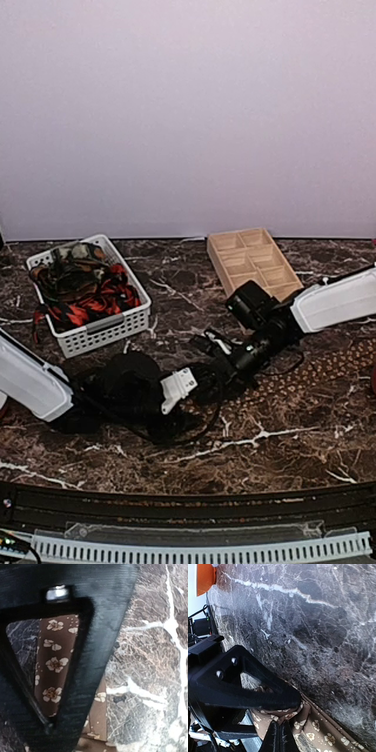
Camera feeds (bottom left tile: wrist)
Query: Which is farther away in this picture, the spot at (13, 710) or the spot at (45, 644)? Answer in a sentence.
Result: Of the pair the spot at (13, 710) and the spot at (45, 644), the one farther out is the spot at (45, 644).
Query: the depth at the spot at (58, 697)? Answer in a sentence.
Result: Along the camera's viewing axis, the spot at (58, 697) is 10.4 cm out.
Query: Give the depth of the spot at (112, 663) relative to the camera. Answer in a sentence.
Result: The spot at (112, 663) has a depth from the camera of 12.7 cm.
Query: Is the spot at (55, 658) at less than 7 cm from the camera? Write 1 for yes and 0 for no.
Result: 0
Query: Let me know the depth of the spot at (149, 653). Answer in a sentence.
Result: The distance between the lens and the spot at (149, 653) is 13.3 cm.
